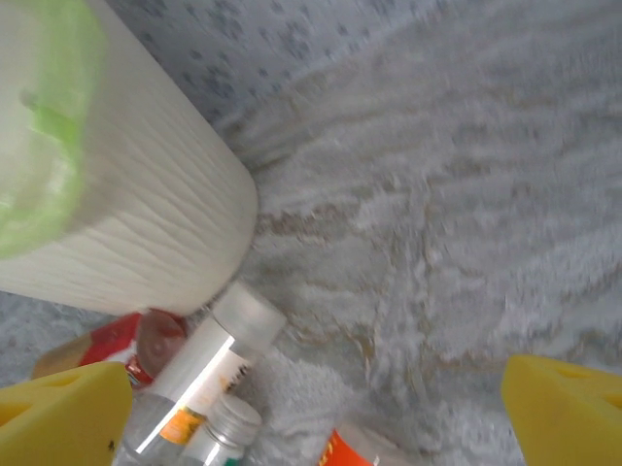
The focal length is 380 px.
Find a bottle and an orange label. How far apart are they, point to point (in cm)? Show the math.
Bottle: at (229, 340), depth ~ 30.4 cm
Orange label: at (178, 431), depth ~ 29.3 cm
Difference across the image ~ 7.9 cm
Depth difference = 30.4 - 29.3 = 1.1 cm
Total distance = sqrt(difference across the image**2 + depth difference**2) = sqrt(7.9**2 + 1.1**2) = 8.0 cm
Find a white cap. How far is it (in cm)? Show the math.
Position in the image: (243, 311)
Edges: (221, 296), (275, 337)
Span in pixels = sqrt((275 - 221)**2 + (337 - 296)**2) = 68 px
Physical span ~ 5.7 cm
Depth = focal length * physical span / span in pixels = 380 * 5.7 / 68 = 31.9 cm
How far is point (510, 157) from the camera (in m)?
0.322
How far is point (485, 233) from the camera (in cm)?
30.4
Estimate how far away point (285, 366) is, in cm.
32.7
